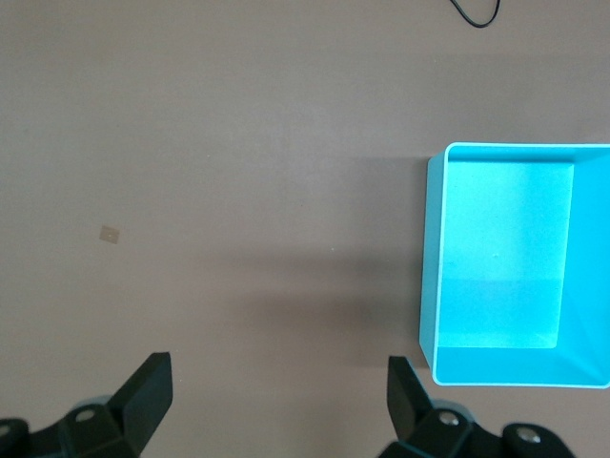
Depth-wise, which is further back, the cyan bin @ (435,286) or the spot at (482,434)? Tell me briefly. I'd go with the cyan bin @ (435,286).
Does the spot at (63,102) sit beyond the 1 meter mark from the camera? no
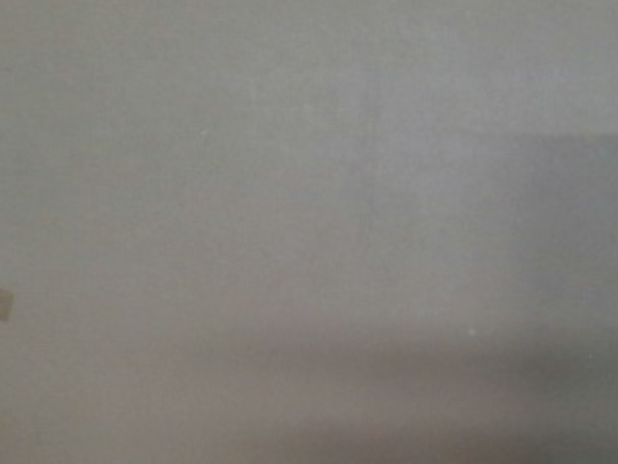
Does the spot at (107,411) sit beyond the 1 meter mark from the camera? no
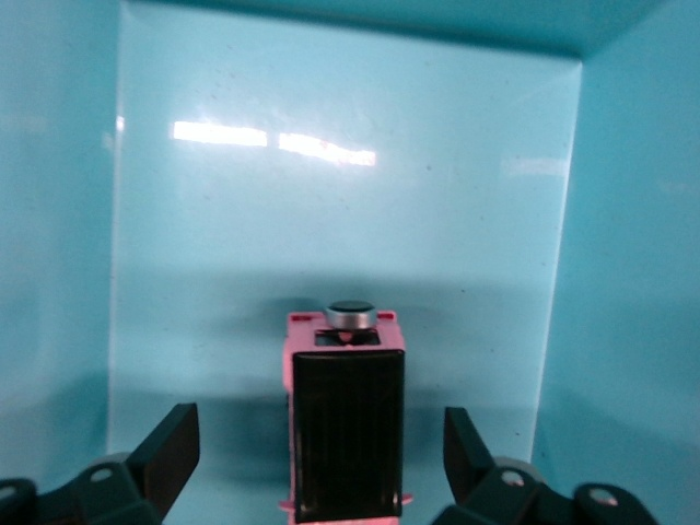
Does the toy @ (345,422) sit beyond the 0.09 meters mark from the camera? yes
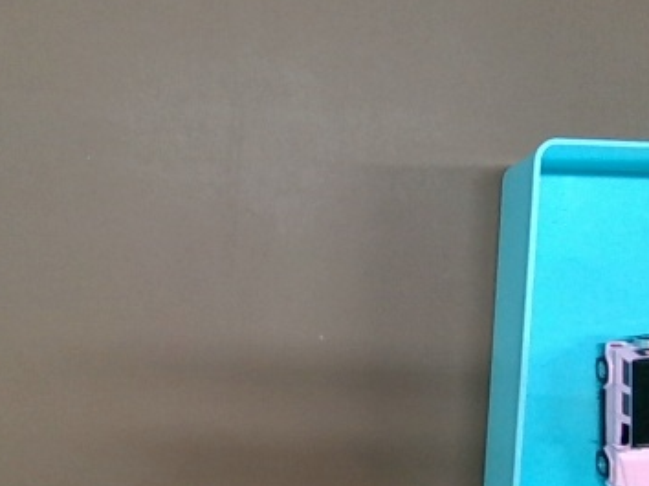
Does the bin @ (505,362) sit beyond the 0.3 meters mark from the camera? yes
